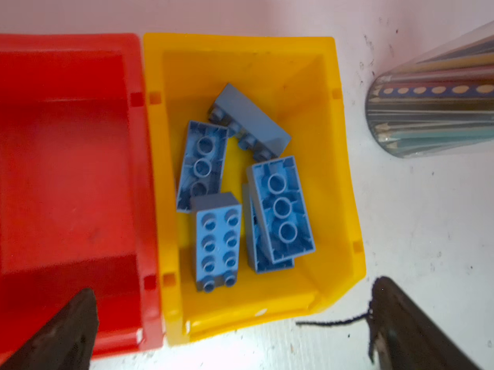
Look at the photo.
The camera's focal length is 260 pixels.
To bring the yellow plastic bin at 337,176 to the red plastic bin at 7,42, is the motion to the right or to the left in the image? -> Left
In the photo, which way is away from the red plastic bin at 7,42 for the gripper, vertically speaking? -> Down
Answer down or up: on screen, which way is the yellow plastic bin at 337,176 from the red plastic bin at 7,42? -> Down
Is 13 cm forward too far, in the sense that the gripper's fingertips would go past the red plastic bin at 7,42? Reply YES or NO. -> YES
